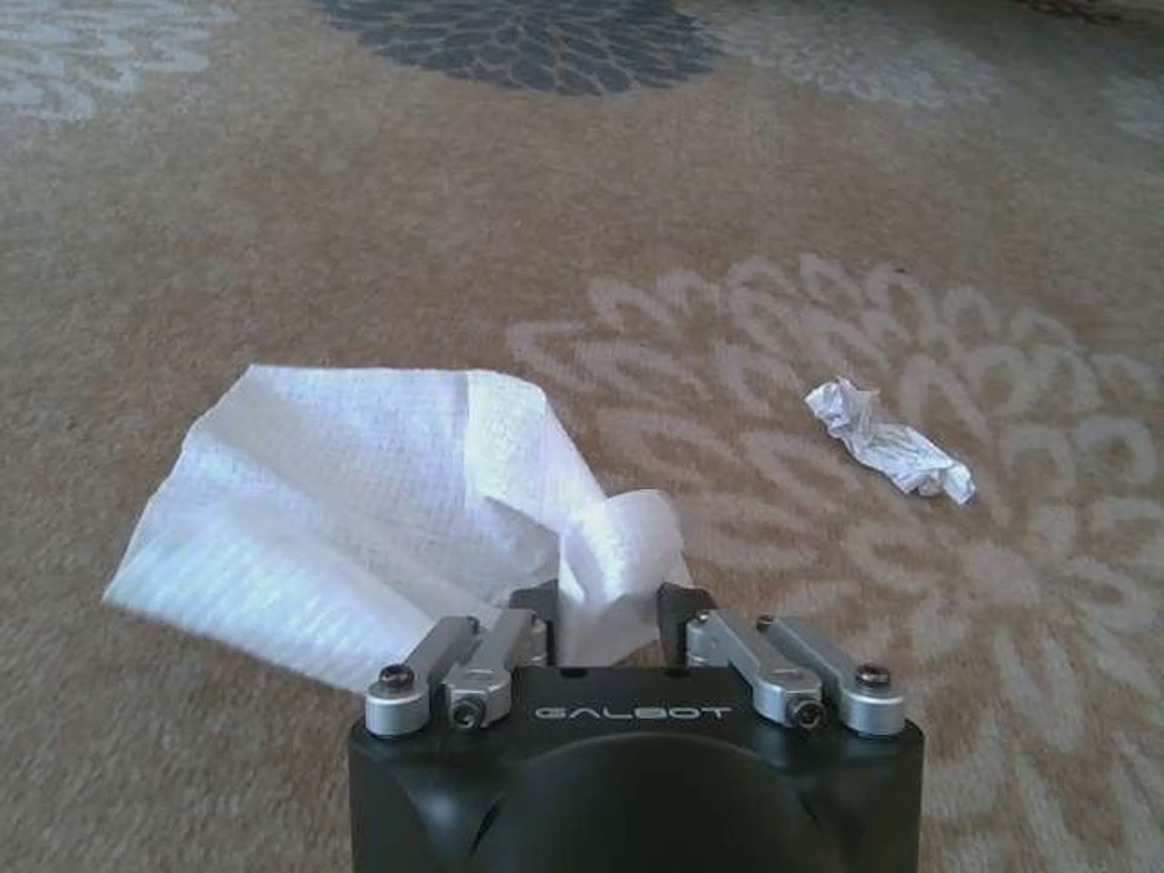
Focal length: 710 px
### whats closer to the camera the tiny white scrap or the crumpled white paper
The crumpled white paper.

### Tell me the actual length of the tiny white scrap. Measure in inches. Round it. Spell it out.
Three inches.

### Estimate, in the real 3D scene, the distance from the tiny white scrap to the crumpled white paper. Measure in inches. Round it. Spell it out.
Eight inches.

